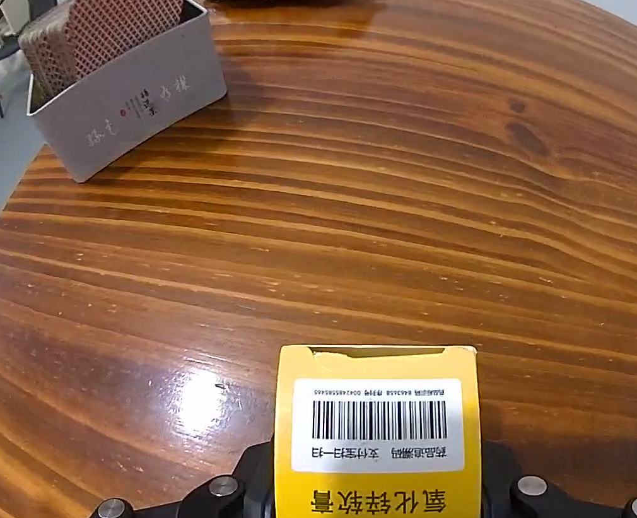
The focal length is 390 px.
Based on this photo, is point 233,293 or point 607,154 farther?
point 607,154

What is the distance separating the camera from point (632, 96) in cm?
21.8

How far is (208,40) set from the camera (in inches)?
7.26

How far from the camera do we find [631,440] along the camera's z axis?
106mm

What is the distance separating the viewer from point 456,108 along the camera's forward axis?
0.20 metres

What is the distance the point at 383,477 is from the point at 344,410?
17 mm

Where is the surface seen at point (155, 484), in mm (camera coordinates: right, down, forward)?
(-64, 80, 118)

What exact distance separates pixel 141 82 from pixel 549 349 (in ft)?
0.76

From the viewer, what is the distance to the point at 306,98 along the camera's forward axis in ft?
0.69

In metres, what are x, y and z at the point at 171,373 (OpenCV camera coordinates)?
(-0.058, 0.042, 0.139)

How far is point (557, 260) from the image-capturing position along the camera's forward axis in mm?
149

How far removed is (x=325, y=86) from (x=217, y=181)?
0.289ft

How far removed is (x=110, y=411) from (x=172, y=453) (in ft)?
0.11

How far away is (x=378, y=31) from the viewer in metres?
0.25

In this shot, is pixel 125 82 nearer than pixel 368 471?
No

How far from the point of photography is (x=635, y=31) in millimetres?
295

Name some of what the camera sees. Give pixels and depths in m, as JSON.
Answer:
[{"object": "yellow box", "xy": [377, 446], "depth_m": 0.072}]

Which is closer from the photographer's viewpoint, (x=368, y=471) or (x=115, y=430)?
(x=368, y=471)
